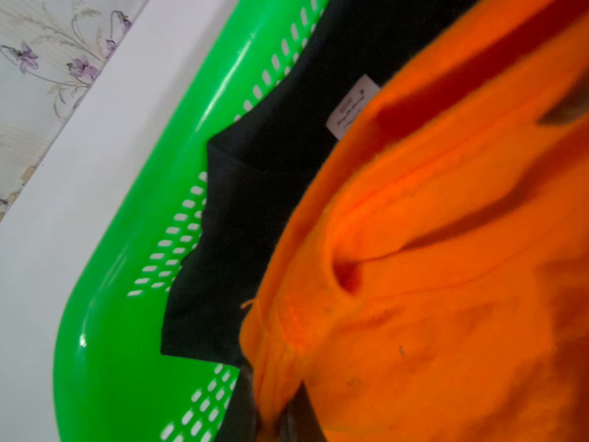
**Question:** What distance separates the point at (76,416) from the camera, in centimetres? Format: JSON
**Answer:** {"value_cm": 10.2}

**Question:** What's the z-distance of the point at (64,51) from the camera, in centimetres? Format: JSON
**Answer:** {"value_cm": 21.1}

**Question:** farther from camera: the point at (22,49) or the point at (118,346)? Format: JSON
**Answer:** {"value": "point at (22,49)"}

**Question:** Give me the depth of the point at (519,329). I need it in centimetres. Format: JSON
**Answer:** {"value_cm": 10.2}

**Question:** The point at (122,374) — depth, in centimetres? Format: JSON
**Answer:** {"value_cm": 11.6}

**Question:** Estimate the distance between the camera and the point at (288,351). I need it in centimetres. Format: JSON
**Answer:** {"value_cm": 7.1}

